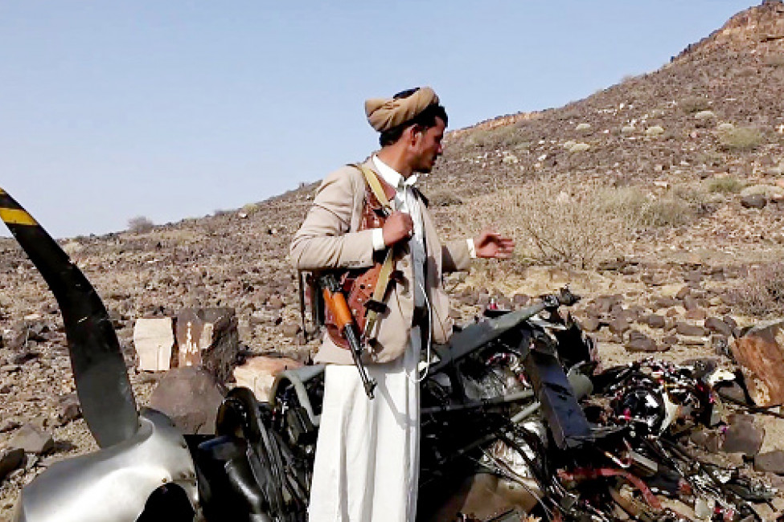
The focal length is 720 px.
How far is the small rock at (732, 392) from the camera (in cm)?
521.5
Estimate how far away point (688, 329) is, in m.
6.793
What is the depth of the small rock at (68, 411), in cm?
531.6
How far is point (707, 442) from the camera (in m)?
4.688
